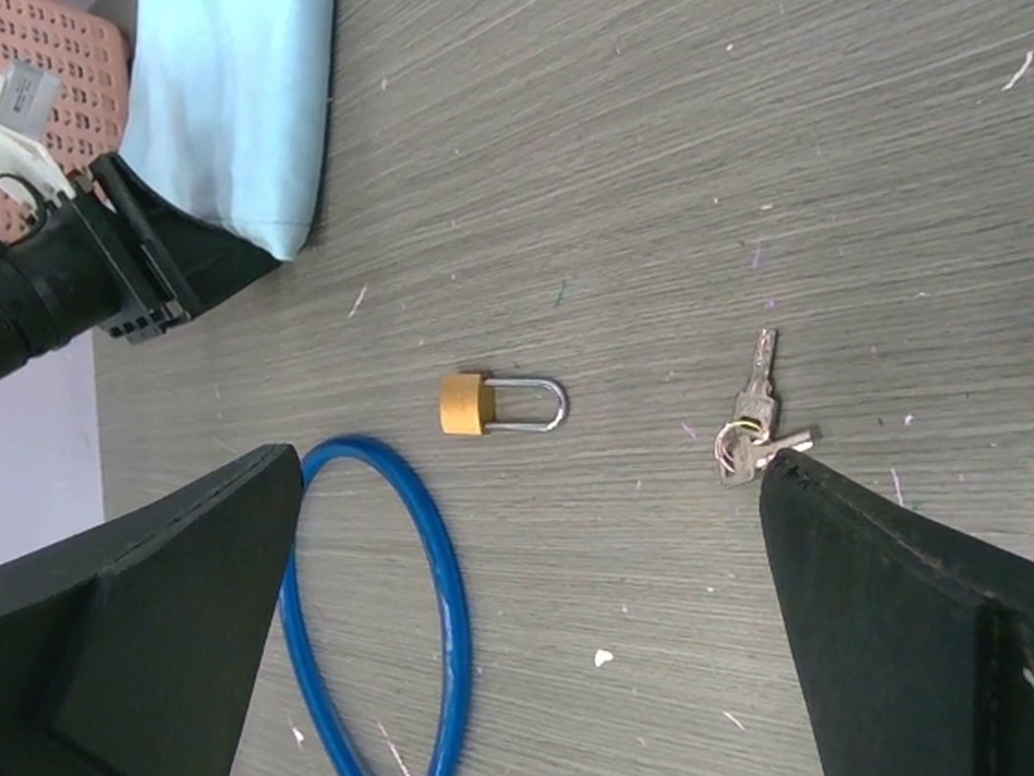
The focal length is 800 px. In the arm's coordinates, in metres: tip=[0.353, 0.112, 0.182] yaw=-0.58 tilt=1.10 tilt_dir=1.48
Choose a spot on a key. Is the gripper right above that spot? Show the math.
Key: pixel (752, 404)
Where the gripper would land: (858, 426)
Gap right in the picture ~ -0.038 m
Gap up in the picture ~ 0.007 m
Picture right, in the arm's axes = (cos(yaw), sin(yaw)) = (cos(-0.58), sin(-0.58)) = (0.836, -0.548)
Picture up, in the arm's axes = (-sin(yaw), cos(yaw)) = (0.548, 0.836)
Move = gap right * picture right + gap up * picture up = -0.038 * (0.836, -0.548) + 0.007 * (0.548, 0.836) = (-0.028, 0.027) m
New position = tip + move = (0.353, 0.112) + (-0.028, 0.027) = (0.325, 0.139) m
Distance to move = sqrt((-0.028)**2 + 0.027**2) = 0.039 m
Lined up (within 0.02 m)? 0.039 >= 0.02, so no
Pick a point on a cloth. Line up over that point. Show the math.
Cloth: pixel (231, 69)
Where the gripper would land: (858, 426)
Gap right in the picture ~ -0.353 m
Gap up in the picture ~ 0.209 m
Picture right, in the arm's axes = (cos(yaw), sin(yaw)) = (cos(-0.58), sin(-0.58)) = (0.836, -0.548)
Picture up, in the arm's axes = (-sin(yaw), cos(yaw)) = (0.548, 0.836)
Move = gap right * picture right + gap up * picture up = -0.353 * (0.836, -0.548) + 0.209 * (0.548, 0.836) = (-0.181, 0.368) m
New position = tip + move = (0.353, 0.112) + (-0.181, 0.368) = (0.172, 0.480) m
Distance to move = sqrt((-0.181)**2 + 0.368**2) = 0.410 m
Lined up to begin with (within 0.02 m)? 0.410 >= 0.02, so no
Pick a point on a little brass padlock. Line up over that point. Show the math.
Little brass padlock: pixel (470, 386)
Where the gripper would land: (858, 426)
Gap right in the picture ~ -0.181 m
Gap up in the picture ~ 0.015 m
Picture right, in the arm's axes = (cos(yaw), sin(yaw)) = (cos(-0.58), sin(-0.58)) = (0.836, -0.548)
Picture up, in the arm's axes = (-sin(yaw), cos(yaw)) = (0.548, 0.836)
Move = gap right * picture right + gap up * picture up = -0.181 * (0.836, -0.548) + 0.015 * (0.548, 0.836) = (-0.143, 0.112) m
New position = tip + move = (0.353, 0.112) + (-0.143, 0.112) = (0.210, 0.224) m
Distance to move = sqrt((-0.143)**2 + 0.112**2) = 0.182 m
Lined up to begin with (within 0.02 m)? 0.182 >= 0.02, so no
